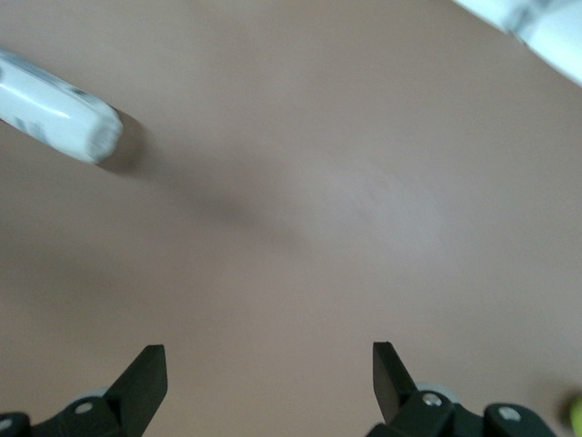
the spot at pixel <456, 337> depth beyond the spot at pixel <410, 382> - 36 centimeters
estimated 3D distance, the spot at pixel <529, 257> to the spot at pixel <125, 127> - 55 centimeters
the spot at pixel <551, 74> / the spot at pixel <456, 337> distance - 36 centimeters
camera range to the spot at pixel <285, 336> - 48 centimeters
point-to-point distance the spot at pixel <410, 382>–the spot at pixel <285, 336> - 38 centimeters
distance camera to the spot at pixel <395, 320> - 48 centimeters
